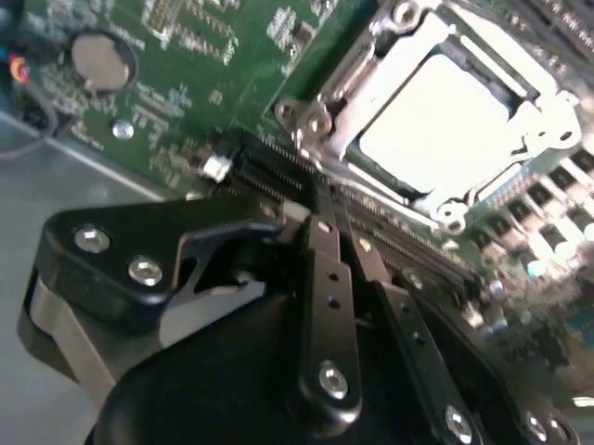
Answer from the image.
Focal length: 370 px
1. Depth reading at the cpu cover near 345,97 in inches? Leave out the unit.
5.2
2. Depth reading at the point at 264,361 in inches? Leave out the unit.
2.7
3. Depth reading at the point at 44,112 in inches? Leave out the unit.
5.7
4. Depth reading at the point at 31,56 in inches? Leave out the unit.
4.9
5. Depth reading at the point at 196,157 in inches? Leave out the unit.
6.3
6. Depth reading at the point at 411,403 in inches? Leave out the unit.
2.7
7. please estimate depth for the point at 529,409
[inches] Leave out the unit.
3.2
8. Distance of the point at 54,153 from the lens in inches? Leave out the unit.
5.9
